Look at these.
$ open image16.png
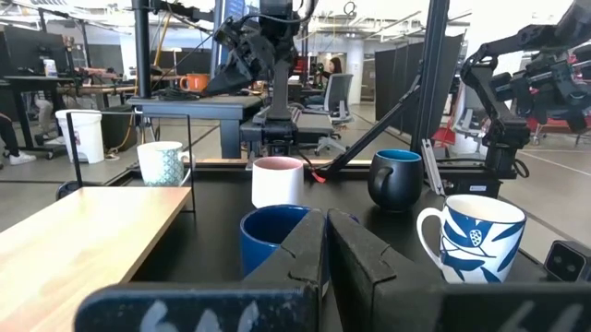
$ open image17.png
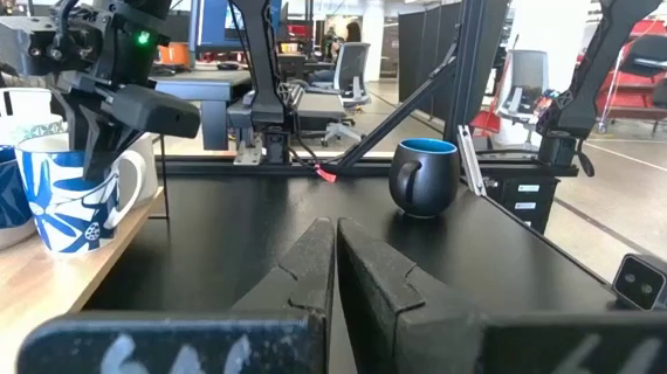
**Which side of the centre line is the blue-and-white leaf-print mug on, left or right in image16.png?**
right

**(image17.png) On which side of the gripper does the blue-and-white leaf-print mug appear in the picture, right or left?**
left

